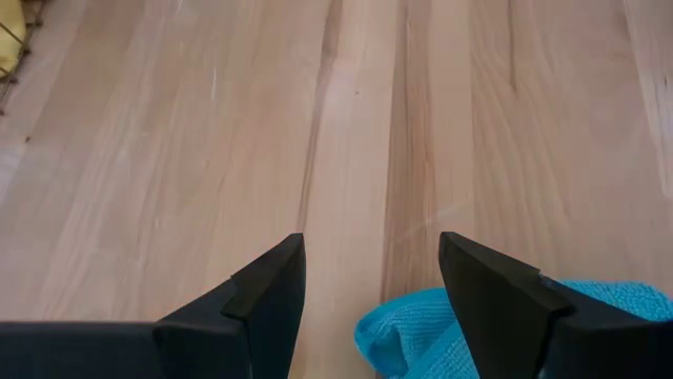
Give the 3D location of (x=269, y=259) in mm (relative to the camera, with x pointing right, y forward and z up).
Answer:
(-17, 83, -16)

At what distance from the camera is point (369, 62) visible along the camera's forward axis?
23.3cm

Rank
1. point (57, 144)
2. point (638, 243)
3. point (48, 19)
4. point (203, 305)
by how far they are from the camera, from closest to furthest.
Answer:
1. point (203, 305)
2. point (638, 243)
3. point (57, 144)
4. point (48, 19)

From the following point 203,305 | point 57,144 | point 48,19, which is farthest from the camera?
point 48,19

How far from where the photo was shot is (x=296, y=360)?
6.92 inches

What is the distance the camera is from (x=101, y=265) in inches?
7.79

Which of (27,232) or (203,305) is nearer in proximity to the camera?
(203,305)

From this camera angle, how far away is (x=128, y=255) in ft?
0.652

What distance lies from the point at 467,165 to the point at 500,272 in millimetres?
141

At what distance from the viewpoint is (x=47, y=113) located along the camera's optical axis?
0.237m

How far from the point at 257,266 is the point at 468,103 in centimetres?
18.9

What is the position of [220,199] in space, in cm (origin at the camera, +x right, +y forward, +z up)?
(-7.2, 20.7, -0.4)

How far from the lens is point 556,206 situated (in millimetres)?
195

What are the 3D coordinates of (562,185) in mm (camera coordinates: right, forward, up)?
(131, 199, 4)

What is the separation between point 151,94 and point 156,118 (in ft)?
0.068

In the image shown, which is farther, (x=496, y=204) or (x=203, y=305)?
(x=496, y=204)

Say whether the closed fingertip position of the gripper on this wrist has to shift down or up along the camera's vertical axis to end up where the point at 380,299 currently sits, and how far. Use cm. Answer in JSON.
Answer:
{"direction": "down", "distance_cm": 3.8}

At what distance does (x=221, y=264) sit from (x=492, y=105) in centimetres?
19.3

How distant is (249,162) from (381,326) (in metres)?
0.124

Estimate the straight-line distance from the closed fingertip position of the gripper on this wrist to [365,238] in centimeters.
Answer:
8.5

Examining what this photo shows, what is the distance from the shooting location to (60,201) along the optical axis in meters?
0.213

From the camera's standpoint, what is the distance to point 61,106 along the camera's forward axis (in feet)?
0.780

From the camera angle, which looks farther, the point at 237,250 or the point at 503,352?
the point at 237,250

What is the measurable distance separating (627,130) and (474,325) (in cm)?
20.4

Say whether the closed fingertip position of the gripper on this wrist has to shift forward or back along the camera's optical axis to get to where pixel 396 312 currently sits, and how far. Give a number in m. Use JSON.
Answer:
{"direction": "forward", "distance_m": 0.061}

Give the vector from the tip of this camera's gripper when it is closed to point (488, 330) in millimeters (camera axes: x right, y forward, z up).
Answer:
(24, -32, -12)

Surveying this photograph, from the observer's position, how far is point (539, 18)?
0.773ft
